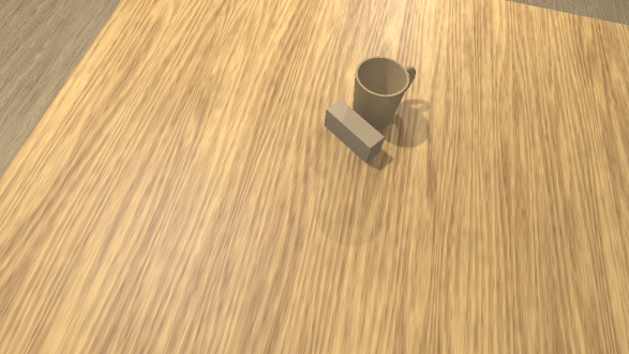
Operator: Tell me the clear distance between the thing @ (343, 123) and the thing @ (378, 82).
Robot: 0.9 cm
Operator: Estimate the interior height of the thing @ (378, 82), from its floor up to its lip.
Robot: 8.0 cm
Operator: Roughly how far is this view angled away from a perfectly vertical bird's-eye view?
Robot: 31 degrees
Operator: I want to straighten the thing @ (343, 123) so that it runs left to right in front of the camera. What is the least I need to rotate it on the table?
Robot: 47 degrees
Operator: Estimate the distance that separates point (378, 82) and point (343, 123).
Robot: 9.9 cm
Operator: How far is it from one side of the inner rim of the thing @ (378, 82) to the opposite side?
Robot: 6.9 cm
